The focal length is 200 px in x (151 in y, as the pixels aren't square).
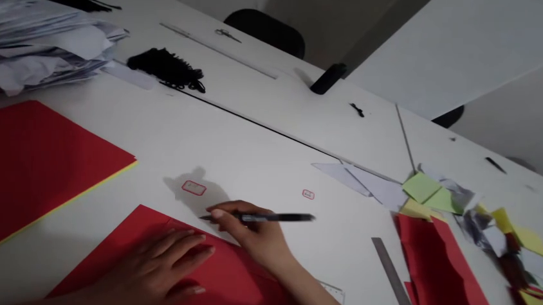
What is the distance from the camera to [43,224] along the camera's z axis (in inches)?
7.01

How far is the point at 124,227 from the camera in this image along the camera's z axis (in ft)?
0.723

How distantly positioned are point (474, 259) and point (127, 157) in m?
0.867

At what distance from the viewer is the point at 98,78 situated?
1.233 feet

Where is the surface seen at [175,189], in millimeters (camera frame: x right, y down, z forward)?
(-155, 78, 296)

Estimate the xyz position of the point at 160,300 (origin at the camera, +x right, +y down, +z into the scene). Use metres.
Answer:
(-0.113, 0.203, 0.163)

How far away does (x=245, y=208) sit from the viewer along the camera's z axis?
23.2 cm

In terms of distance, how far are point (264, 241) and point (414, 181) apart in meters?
0.585

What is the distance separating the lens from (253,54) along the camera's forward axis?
756mm

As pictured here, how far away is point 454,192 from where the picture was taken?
0.702 metres

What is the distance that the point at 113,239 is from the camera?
7.96 inches

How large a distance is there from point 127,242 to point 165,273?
0.238 feet

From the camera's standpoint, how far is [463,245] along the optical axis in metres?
0.591

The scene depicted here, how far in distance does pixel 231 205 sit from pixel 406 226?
45.9 cm

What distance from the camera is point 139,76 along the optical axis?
0.428 metres

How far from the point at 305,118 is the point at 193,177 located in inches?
16.16

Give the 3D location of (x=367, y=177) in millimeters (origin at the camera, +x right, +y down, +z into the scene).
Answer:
(232, 91, 565)

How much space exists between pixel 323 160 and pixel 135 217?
43.3 cm
